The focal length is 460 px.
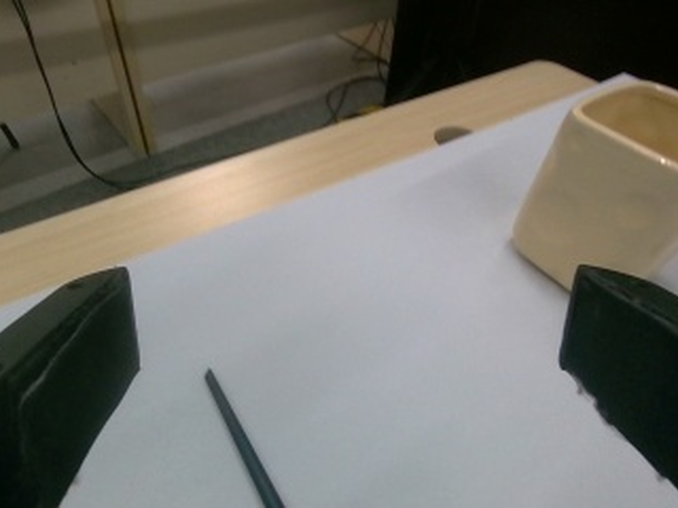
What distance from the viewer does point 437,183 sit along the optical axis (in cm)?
39.6

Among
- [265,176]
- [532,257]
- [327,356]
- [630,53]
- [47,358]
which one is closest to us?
[47,358]

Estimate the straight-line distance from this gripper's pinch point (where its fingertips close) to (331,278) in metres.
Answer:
0.200

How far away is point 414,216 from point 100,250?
0.243 m

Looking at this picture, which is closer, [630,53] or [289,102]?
[630,53]

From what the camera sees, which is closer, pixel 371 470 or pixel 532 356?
pixel 371 470

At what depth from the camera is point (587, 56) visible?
1141mm

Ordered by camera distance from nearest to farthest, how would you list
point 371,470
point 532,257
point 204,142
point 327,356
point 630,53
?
point 371,470 < point 327,356 < point 532,257 < point 630,53 < point 204,142

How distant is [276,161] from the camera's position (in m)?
0.434

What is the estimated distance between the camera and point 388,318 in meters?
0.295

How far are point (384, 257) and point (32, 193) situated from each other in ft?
4.532

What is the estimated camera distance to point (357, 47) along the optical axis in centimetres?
214.7

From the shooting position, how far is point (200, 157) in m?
1.507

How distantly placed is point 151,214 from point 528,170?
32.8 cm

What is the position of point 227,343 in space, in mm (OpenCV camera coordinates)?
(-67, 54, 270)

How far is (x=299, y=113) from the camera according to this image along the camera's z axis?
1.745 m

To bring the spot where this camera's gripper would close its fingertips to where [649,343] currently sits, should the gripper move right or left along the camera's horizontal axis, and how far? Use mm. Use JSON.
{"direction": "right", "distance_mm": 45}

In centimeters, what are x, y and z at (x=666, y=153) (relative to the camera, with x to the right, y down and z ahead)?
(20.7, -6.4, 30.8)

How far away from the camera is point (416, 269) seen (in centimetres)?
32.5

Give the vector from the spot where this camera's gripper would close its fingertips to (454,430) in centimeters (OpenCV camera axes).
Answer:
(6.0, 8.6, 13.4)

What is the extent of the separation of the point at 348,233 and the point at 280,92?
64.46 inches

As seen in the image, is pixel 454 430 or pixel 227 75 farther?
pixel 227 75

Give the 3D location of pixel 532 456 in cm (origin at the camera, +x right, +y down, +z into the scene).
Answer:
(9.9, 10.4, 24.3)

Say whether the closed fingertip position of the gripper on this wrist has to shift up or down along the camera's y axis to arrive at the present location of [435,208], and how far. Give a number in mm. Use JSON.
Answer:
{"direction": "up", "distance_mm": 44}

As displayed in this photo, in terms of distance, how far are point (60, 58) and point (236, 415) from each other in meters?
1.259

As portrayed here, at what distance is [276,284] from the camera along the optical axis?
305 mm

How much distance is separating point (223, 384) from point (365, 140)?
0.984ft
